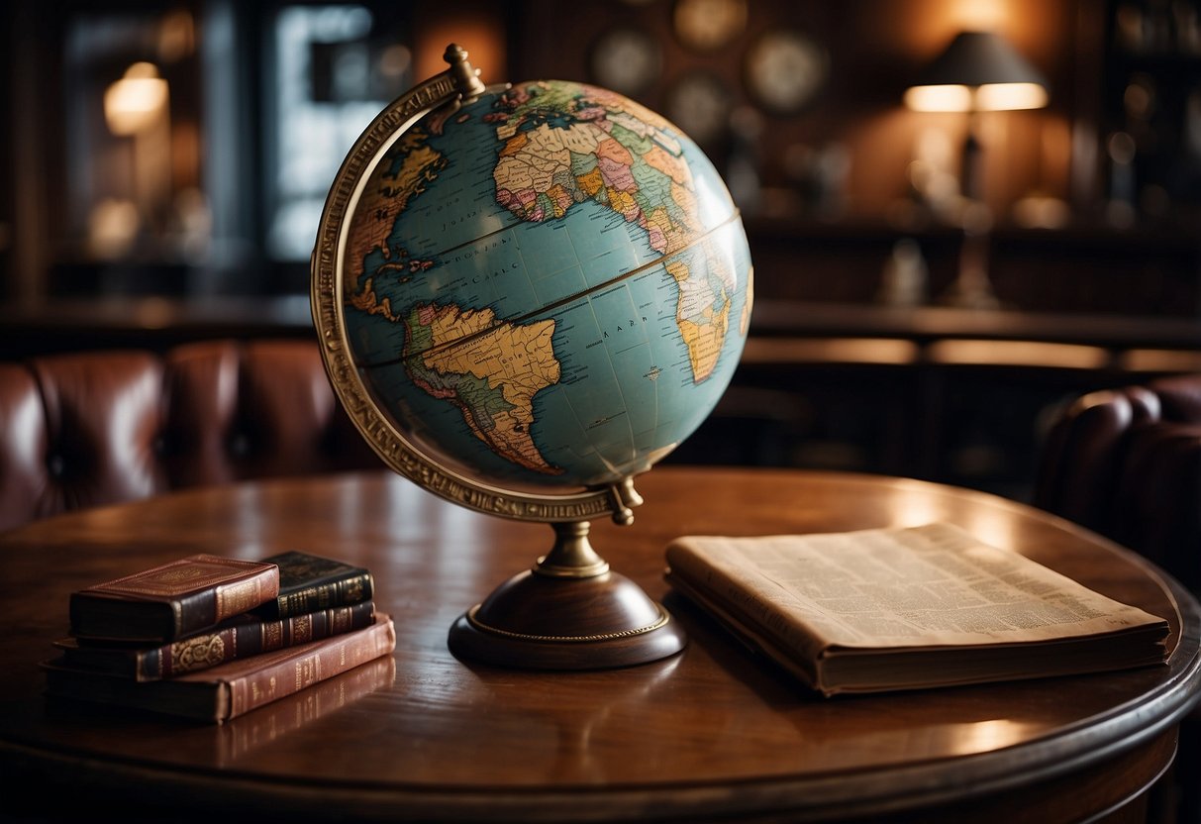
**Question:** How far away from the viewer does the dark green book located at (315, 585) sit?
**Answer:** 3.9 ft

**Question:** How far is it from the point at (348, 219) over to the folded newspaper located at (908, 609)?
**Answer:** 1.4 ft

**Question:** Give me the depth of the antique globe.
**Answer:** 3.8 ft

